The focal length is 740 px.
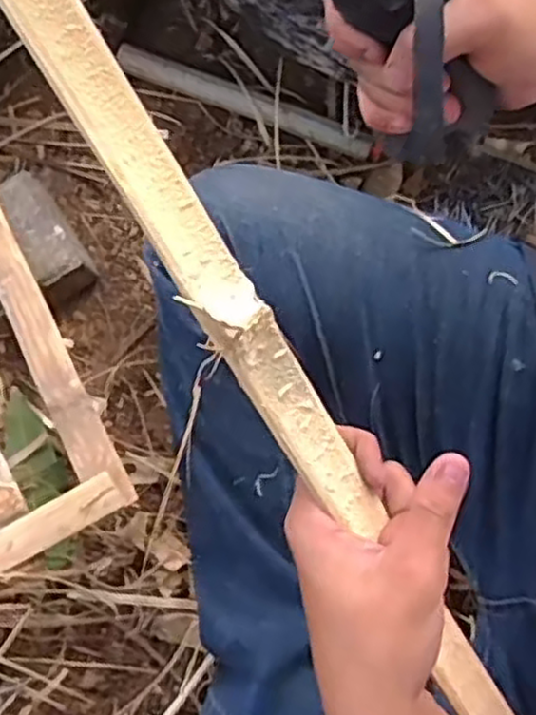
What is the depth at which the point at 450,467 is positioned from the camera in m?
0.334

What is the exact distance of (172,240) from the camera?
29.4 centimetres

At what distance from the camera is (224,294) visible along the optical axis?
0.996 feet

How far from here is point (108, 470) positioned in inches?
21.42

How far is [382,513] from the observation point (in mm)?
355

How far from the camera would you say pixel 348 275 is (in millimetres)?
508

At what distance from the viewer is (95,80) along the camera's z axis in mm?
274

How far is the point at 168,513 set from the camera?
650 mm

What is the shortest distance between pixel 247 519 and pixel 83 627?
19.5cm

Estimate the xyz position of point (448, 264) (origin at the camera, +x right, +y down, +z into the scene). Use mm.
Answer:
(127, -68, 523)

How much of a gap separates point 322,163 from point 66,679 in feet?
1.638

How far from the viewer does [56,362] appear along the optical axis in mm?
563

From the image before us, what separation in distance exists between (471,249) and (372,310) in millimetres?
93

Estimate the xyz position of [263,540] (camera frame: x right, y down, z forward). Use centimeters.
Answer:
(-0.4, 13.0, 55.7)

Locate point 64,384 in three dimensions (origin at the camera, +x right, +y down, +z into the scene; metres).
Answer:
(-0.153, 0.018, 0.559)

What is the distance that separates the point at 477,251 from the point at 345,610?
303mm

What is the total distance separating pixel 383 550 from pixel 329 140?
1.419 ft
